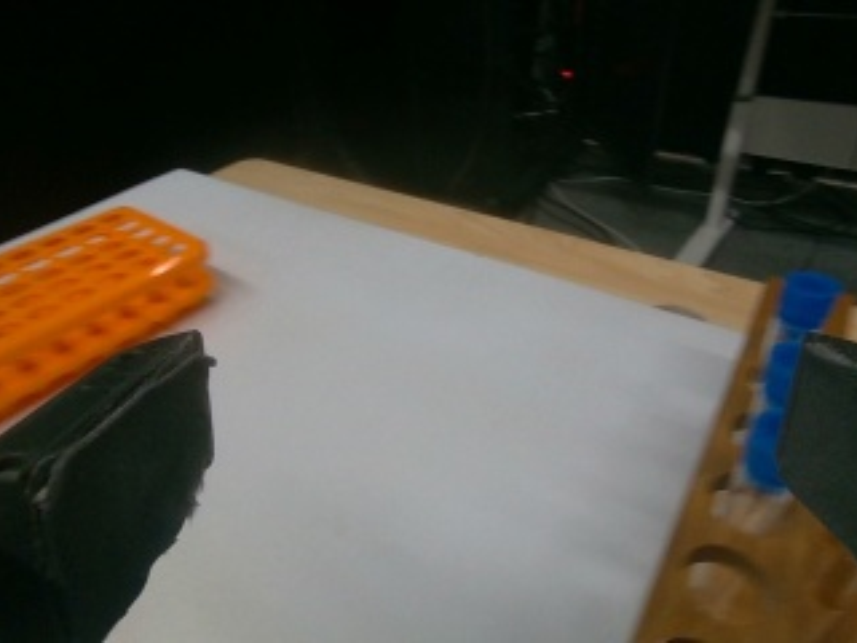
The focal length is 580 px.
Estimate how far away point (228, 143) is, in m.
1.485
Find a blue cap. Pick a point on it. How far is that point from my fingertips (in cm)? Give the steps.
Where the fingertips would meet: pixel (478, 354), depth ≈ 11.2 cm
Blue cap: pixel (810, 290), depth ≈ 19.0 cm
Ahead = object depth − fingertip depth = 19.0 − 11.2 = 7.8 cm
Right of the fingertips ≈ 11.5 cm
Down from the fingertips ≈ -1.6 cm
Distance = √(ahead² + right² + down²) = √(7.8² + 11.5² + (-1.6)²) = 14.0 cm
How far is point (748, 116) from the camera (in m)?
1.489
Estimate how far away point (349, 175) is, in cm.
172.7
